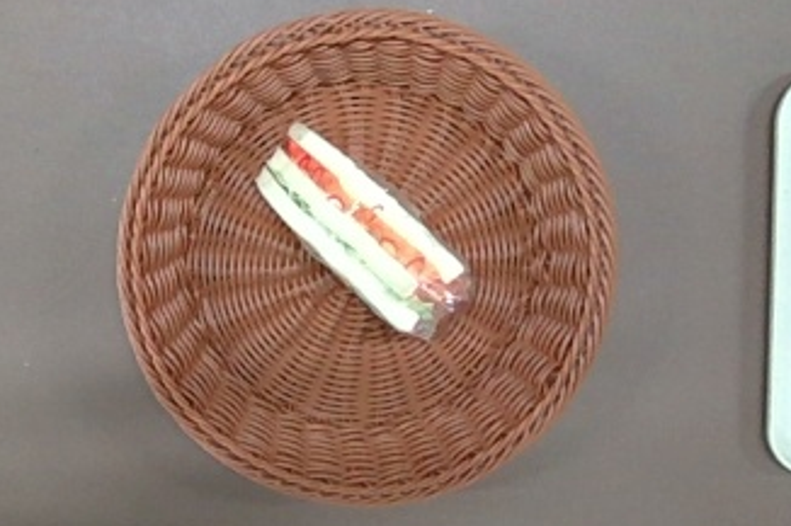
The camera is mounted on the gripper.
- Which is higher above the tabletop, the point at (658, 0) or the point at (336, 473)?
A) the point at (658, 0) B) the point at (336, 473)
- B) the point at (336, 473)
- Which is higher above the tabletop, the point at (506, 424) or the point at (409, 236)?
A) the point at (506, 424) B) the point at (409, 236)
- B) the point at (409, 236)
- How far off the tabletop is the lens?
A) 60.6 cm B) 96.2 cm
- A) 60.6 cm
